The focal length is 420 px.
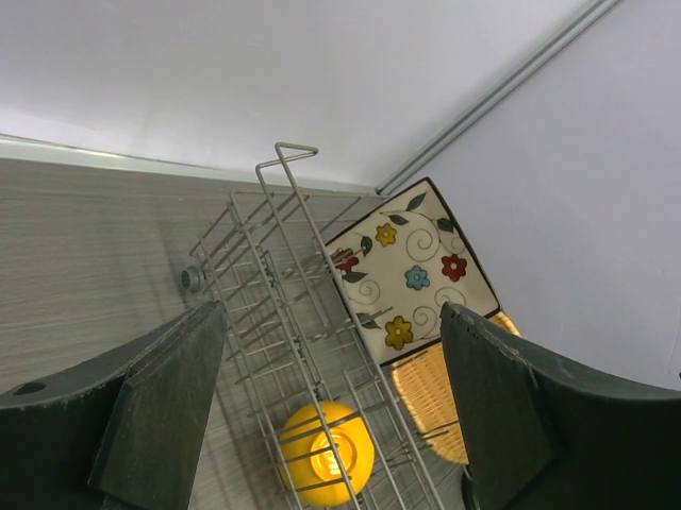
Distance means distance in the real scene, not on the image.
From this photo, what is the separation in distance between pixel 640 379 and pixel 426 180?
534mm

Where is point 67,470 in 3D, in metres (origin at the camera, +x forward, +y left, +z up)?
(0.063, 0.042, -0.032)

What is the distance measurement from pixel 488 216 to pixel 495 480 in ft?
2.777

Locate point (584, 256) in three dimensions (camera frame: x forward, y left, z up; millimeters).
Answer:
(772, -453, 1)

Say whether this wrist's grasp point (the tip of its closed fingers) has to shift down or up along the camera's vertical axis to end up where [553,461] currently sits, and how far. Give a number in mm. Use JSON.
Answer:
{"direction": "down", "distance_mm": 18}

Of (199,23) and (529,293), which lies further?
(529,293)

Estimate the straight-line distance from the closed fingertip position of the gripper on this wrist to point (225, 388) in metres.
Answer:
0.412

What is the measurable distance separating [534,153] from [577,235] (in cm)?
18.1

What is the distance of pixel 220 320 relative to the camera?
145 mm

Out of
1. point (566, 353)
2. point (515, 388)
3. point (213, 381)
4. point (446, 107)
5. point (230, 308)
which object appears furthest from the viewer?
point (446, 107)

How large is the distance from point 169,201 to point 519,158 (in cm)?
66.6

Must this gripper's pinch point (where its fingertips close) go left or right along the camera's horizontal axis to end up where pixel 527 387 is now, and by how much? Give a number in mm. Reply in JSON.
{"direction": "right", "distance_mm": 40}

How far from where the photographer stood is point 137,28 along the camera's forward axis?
459mm

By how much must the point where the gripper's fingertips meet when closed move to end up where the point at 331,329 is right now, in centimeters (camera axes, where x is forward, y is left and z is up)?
(50.6, 1.2, -9.6)

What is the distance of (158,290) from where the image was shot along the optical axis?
1.709 ft

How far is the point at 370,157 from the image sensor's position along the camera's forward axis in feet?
3.013

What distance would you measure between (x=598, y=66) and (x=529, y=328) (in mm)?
506

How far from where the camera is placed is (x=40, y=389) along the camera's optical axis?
0.233 ft

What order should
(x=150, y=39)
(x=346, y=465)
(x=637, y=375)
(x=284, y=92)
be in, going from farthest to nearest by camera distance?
(x=637, y=375) → (x=284, y=92) → (x=150, y=39) → (x=346, y=465)

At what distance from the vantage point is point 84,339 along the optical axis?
0.439 metres

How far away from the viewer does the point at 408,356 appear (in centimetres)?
60.2

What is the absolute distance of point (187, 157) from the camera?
2.237 ft

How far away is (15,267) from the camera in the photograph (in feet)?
1.420

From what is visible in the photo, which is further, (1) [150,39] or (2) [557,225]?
(2) [557,225]

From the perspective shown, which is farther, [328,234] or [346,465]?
[328,234]

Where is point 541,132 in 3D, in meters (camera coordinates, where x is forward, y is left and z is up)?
(0.813, -0.392, 0.245)

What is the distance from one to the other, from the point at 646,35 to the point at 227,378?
0.861 metres
